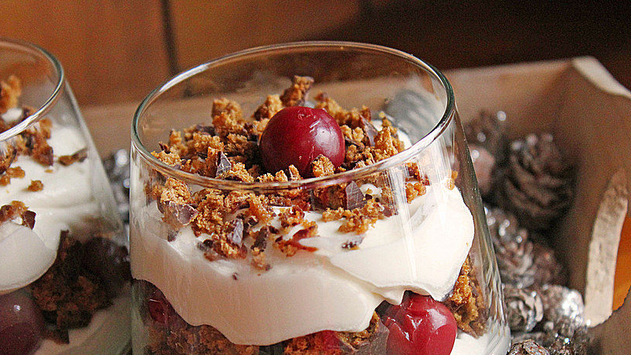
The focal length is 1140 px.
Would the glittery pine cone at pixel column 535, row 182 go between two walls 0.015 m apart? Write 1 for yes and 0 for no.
0
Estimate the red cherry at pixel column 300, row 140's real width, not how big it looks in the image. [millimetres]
20 mm
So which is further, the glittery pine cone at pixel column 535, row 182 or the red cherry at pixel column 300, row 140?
the glittery pine cone
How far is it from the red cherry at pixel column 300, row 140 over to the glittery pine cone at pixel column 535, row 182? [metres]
0.130 m
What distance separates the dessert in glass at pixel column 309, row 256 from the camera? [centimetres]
25.0 cm
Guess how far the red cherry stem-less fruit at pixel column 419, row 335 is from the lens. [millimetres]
259 mm
